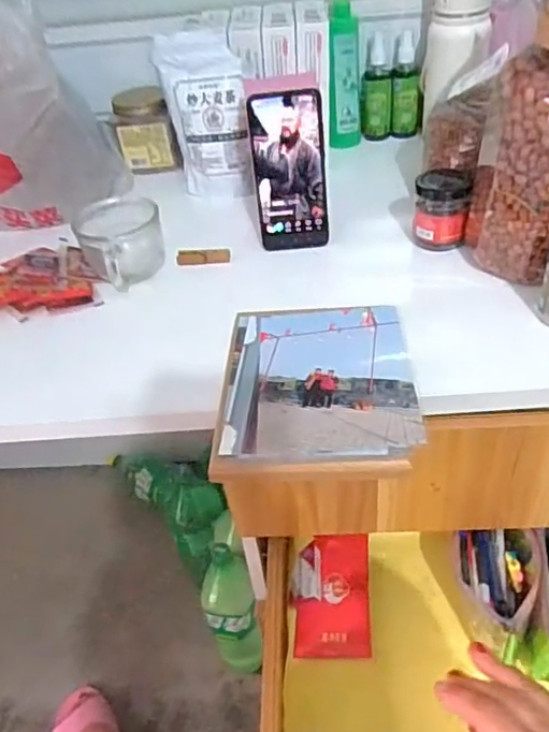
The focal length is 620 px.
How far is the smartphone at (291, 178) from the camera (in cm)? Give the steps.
Opposite edges: (283, 90), (299, 248)
True span parallel to the image plane ≈ 17.5 cm
Span in the image = sqrt((299 - 283)^2 + (248 - 90)^2) = 159 px
Distance from the camera = focal length * true span / span in the image = 620 * 17.5 / 159 = 68.2 cm
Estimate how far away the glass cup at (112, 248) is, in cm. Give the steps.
Opposite edges: (119, 196), (119, 290)
True span parallel to the image plane ≈ 10.2 cm
Span in the image = 290 - 196 = 94 px
Distance from the camera = focal length * true span / span in the image = 620 * 10.2 / 94 = 67.3 cm
